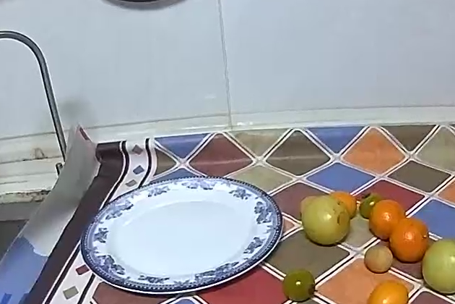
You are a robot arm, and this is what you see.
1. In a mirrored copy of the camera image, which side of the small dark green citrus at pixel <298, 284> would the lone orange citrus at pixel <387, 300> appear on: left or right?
Left
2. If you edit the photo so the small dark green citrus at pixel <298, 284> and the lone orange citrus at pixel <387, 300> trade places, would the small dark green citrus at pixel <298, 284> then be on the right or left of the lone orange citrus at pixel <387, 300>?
Right
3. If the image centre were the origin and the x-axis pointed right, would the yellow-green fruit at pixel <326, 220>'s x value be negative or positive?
Positive
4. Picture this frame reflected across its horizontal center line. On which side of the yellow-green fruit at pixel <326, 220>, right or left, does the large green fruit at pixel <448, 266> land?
Right
